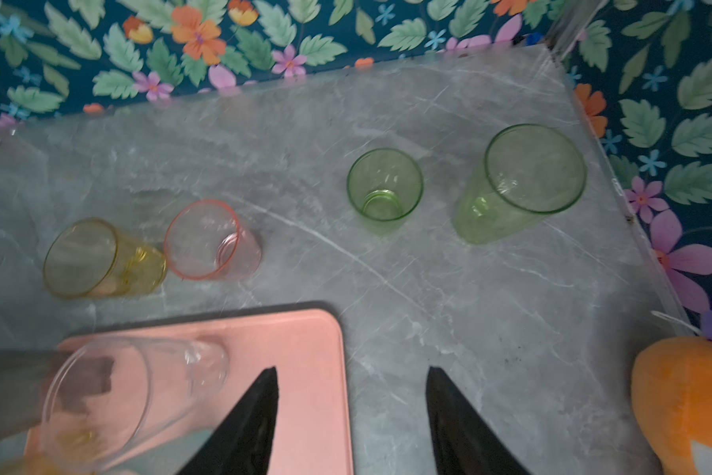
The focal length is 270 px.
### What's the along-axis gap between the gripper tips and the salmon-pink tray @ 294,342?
17.5 cm

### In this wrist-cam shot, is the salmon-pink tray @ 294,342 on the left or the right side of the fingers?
left

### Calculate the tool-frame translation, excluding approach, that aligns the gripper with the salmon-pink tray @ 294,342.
6.5 cm to the left / 17.9 cm down

